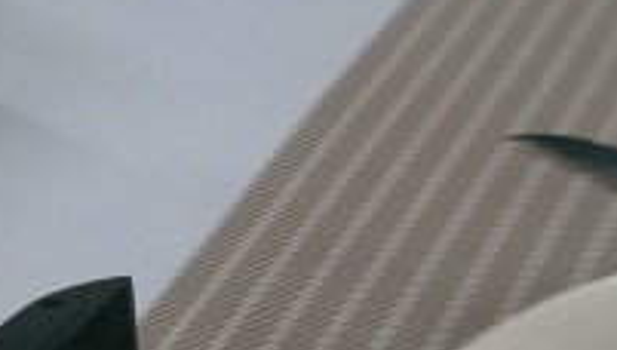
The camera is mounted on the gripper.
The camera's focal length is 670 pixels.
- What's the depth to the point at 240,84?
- 24.0 centimetres from the camera.
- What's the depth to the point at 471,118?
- 21.2 centimetres from the camera.
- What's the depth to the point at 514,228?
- 18.5 centimetres from the camera.
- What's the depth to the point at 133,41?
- 26.4 centimetres from the camera.
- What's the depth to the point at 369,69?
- 23.3 centimetres from the camera.
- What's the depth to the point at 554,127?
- 20.5 centimetres from the camera.
